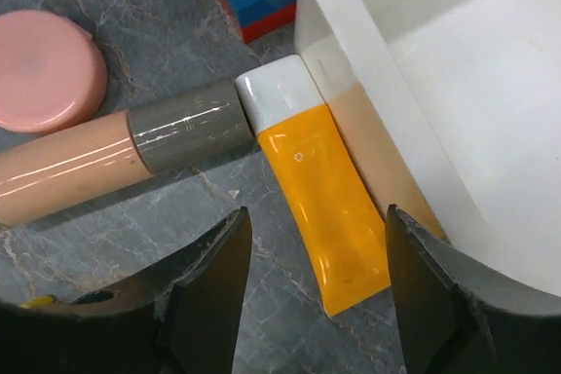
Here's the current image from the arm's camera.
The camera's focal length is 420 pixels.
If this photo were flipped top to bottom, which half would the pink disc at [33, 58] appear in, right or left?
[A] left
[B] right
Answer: [A]
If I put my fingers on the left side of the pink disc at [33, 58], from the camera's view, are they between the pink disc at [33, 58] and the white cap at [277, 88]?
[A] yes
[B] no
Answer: [B]
